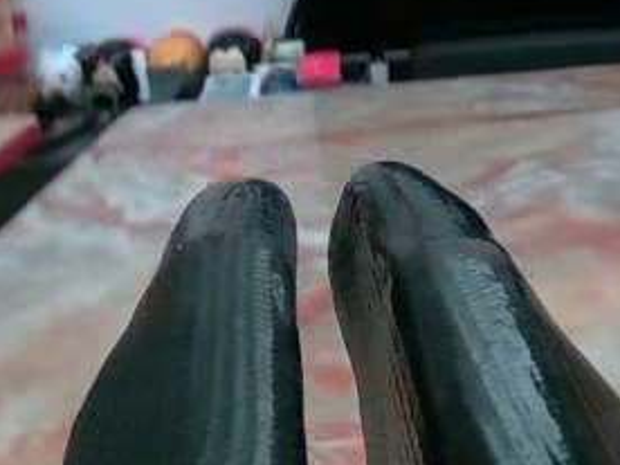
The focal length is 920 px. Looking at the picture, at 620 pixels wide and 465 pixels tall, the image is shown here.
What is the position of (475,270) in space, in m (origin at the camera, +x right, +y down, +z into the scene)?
(0.013, 0.003, 0.075)

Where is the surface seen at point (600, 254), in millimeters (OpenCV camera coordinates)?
(155, 11, 501)

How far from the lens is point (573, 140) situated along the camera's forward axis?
2.245 ft

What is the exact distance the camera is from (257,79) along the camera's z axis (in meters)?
1.406

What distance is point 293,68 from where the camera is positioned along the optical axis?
57.11 inches

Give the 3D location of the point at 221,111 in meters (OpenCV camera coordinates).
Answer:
(-0.088, -0.121, 0.891)

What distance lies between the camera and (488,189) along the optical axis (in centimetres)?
60.3

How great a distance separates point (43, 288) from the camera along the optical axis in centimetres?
54.0

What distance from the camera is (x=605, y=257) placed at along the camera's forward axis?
49.8 cm

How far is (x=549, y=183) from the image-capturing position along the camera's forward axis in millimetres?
604

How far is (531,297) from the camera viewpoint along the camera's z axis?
2.96 inches

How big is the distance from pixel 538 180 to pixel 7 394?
360mm

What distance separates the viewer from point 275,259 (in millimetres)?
83
